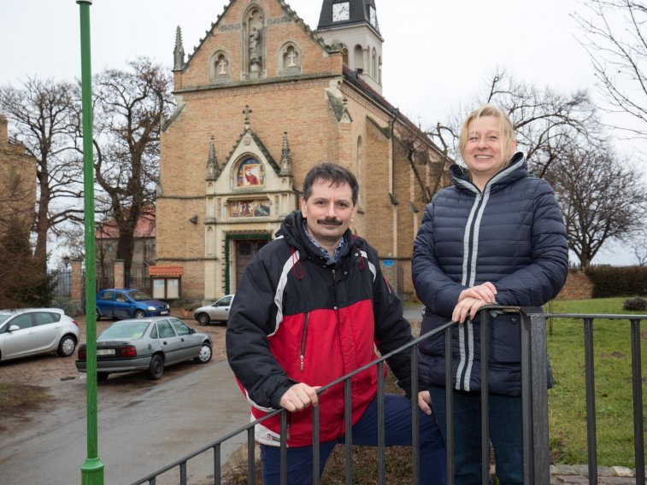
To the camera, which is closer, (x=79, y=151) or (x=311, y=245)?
(x=311, y=245)

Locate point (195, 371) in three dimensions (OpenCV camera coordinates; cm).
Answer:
(-311, 314, 1477)

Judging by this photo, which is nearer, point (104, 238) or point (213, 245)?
point (213, 245)

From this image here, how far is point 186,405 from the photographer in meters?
11.1

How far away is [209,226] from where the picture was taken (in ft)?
101

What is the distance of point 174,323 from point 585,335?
13.8 meters

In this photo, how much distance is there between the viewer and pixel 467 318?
2628 millimetres

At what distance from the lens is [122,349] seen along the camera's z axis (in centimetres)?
1323

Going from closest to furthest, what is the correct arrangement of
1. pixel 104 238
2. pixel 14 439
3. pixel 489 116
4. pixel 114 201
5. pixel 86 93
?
pixel 489 116
pixel 86 93
pixel 14 439
pixel 114 201
pixel 104 238

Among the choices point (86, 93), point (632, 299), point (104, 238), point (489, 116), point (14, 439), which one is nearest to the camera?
point (489, 116)

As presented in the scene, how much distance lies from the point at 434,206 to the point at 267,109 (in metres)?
28.5

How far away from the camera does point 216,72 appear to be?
31528 mm

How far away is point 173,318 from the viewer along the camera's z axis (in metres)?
15.6

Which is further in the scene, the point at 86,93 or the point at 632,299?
the point at 632,299

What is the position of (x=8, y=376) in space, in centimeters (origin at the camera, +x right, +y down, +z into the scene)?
(-727, 311, 1409)

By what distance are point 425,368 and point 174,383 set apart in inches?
447

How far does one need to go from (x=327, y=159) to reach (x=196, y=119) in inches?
297

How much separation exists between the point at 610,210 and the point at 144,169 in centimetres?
2983

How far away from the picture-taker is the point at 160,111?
3943 centimetres

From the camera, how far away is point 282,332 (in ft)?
9.79

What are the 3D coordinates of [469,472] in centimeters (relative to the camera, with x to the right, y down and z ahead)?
(70, 110, 291)

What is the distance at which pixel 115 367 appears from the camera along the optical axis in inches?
522

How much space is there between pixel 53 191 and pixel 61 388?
21.7m
